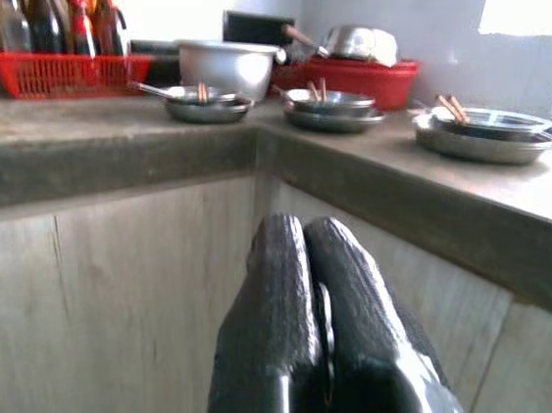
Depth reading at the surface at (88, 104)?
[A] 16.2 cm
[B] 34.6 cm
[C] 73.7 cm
[C] 73.7 cm
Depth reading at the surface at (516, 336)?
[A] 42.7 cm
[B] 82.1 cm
[A] 42.7 cm
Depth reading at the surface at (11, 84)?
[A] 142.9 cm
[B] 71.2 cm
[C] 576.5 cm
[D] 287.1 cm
[B] 71.2 cm
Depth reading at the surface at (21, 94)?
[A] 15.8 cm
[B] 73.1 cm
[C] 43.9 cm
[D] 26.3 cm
[B] 73.1 cm
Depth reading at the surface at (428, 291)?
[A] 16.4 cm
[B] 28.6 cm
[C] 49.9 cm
[C] 49.9 cm
